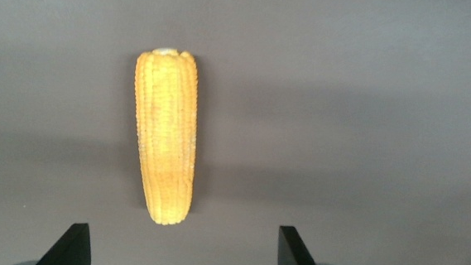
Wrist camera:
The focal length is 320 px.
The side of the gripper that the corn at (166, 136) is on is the left.
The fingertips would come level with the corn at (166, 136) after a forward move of 3.8 inches.
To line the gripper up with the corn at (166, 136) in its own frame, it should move 0.8 inches to the left and 1.3 inches up.
